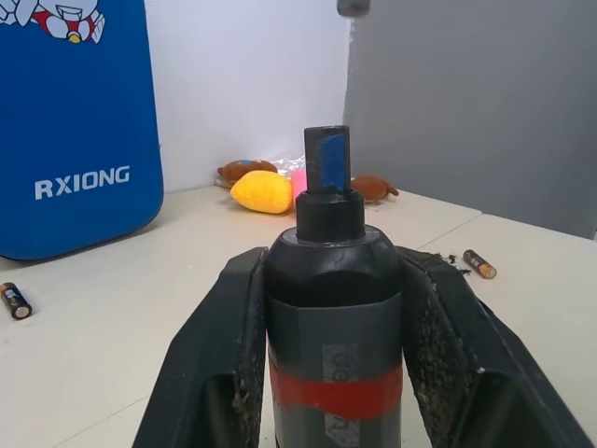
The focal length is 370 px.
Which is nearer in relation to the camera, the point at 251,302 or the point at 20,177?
the point at 251,302

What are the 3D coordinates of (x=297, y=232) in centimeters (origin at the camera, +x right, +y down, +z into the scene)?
(0.0, 0.1, 8.8)

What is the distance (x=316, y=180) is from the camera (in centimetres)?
8.0

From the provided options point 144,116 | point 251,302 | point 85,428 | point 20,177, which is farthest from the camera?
point 144,116

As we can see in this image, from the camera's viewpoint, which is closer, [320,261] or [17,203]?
[320,261]

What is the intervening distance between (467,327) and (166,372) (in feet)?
0.170

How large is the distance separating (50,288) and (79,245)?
0.076 m

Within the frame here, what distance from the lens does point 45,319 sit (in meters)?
0.269

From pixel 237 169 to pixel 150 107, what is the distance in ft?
0.648

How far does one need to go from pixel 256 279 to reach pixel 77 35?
0.370 metres

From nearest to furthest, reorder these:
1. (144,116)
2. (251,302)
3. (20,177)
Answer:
(251,302) → (20,177) → (144,116)

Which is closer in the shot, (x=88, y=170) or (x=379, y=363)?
(x=379, y=363)

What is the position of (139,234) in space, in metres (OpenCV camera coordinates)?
(-0.181, 0.008, 0.426)

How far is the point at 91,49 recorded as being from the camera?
1.136ft

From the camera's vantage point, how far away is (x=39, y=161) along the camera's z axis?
1.085ft

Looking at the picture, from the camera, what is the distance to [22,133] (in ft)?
1.038

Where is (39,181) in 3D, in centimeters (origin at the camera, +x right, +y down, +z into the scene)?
(-23.4, -4.3, 33.4)

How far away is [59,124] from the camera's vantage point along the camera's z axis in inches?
13.27

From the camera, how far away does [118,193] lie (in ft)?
1.297

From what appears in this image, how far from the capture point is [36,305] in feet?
0.935

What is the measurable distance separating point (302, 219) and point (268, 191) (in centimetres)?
41.6

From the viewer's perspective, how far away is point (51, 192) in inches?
13.55

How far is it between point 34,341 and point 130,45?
291mm
